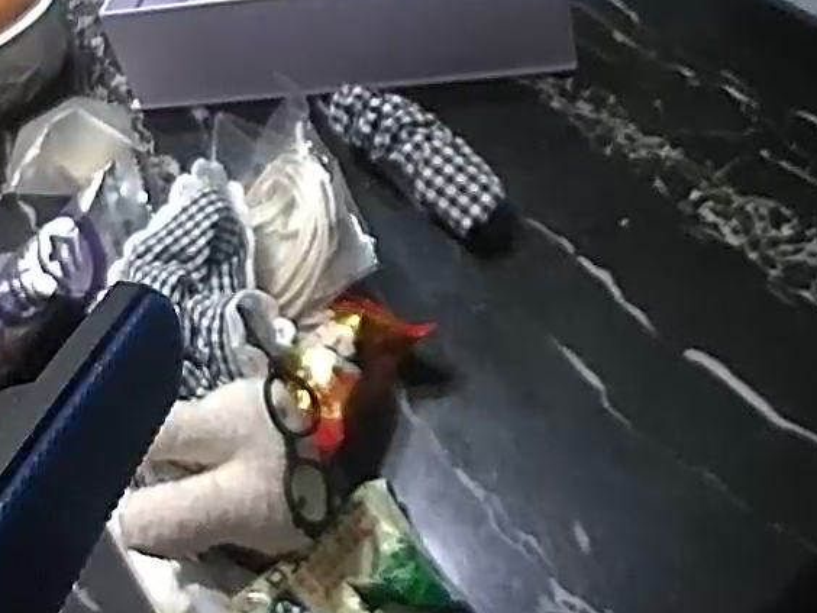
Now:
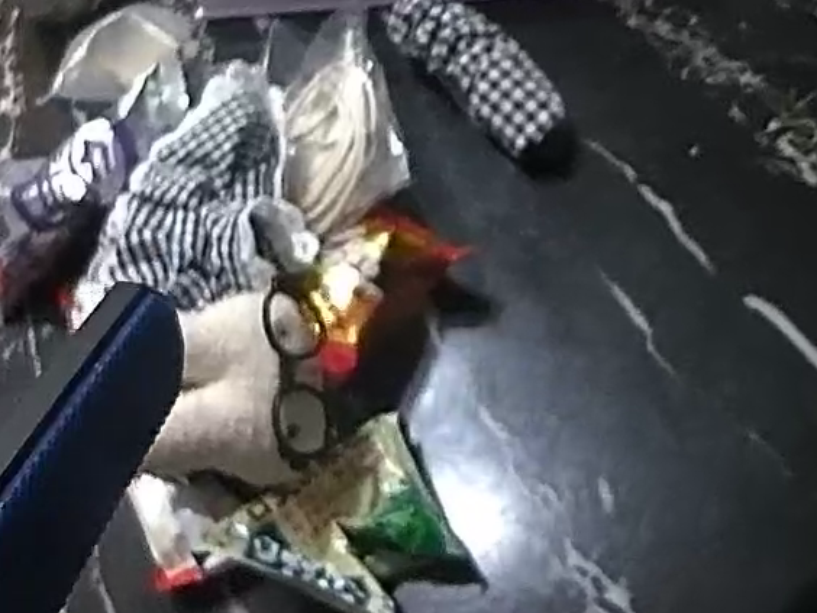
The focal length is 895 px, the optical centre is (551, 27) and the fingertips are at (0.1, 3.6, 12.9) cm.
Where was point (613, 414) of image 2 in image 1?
[579, 465]
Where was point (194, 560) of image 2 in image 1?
out of view
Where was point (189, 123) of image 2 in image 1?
[160, 221]
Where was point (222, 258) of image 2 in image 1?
[211, 347]
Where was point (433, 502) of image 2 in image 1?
[428, 556]
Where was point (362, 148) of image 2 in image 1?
[325, 237]
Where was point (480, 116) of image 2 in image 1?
[425, 200]
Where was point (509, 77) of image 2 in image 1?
[451, 163]
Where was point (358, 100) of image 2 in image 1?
[316, 192]
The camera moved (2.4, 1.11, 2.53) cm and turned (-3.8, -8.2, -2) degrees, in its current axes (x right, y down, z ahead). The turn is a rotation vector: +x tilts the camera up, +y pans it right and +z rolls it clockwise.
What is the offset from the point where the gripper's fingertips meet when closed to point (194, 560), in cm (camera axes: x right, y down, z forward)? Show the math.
In image 1: out of view, so can't triangulate
Estimated depth ≈ 20.7 cm
Right of the camera ≈ -10.1 cm
Down from the camera ≈ 15.2 cm
From the fingertips = (right, down, depth) - fingertips = (-10.1, 15.2, 20.7) - (0.1, 3.6, 12.9) = (-10.2, 11.6, 7.8) cm
Between the fingers? no
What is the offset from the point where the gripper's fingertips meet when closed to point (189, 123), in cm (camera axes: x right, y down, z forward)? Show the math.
In image 1: (160, 221)
Lens distortion: too large to triangulate
Estimated depth ≈ 27.2 cm
Right of the camera ≈ -11.7 cm
Down from the camera ≈ 3.1 cm
From the fingertips = (right, down, depth) - fingertips = (-11.7, 3.1, 27.2) - (0.1, 3.6, 12.9) = (-11.8, -0.5, 14.3) cm
Between the fingers? no
